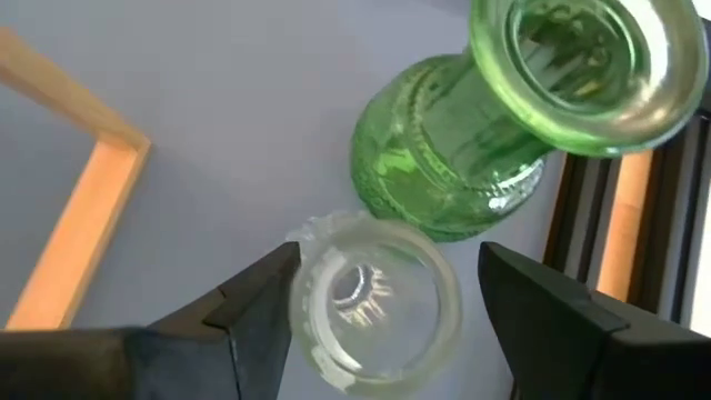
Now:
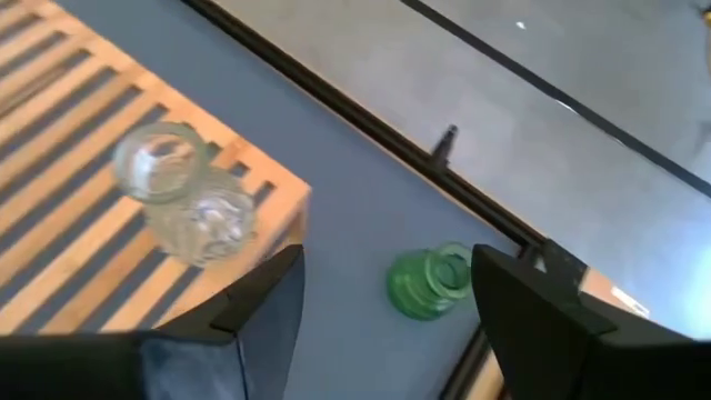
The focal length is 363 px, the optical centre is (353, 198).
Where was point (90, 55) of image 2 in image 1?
out of view
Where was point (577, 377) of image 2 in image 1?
on the gripper
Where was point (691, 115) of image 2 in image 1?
out of view
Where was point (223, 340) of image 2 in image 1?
on the gripper
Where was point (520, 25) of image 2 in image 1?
out of view
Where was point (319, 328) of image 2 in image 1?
hidden
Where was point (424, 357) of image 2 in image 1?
[474, 306]
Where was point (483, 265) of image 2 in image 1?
on the gripper
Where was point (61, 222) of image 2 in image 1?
out of view
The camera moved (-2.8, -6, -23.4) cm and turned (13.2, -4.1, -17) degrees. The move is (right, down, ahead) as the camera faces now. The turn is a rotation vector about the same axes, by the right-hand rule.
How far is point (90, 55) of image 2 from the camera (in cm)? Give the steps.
Match in image 1: out of view, so can't triangulate
Depth by eye ≈ 28.7 cm
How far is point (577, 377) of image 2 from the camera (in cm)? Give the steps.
Match in image 1: it moves with the camera, so can't triangulate
Depth by eye ≈ 6.3 cm
